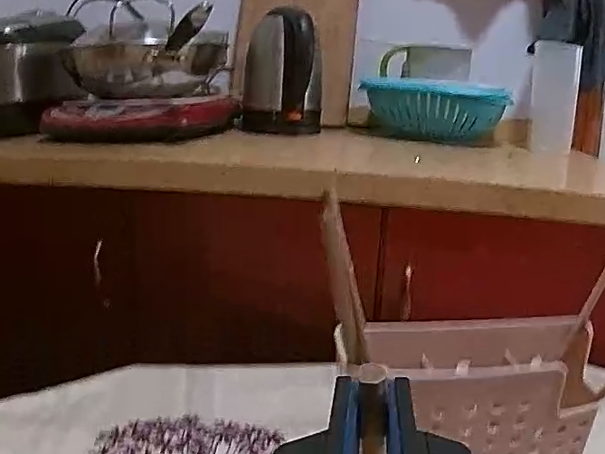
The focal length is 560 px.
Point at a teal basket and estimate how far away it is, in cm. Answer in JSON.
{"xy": [416, 108], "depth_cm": 95.0}
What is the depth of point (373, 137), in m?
0.99
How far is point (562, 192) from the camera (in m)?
0.66
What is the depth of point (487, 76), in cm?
116.7
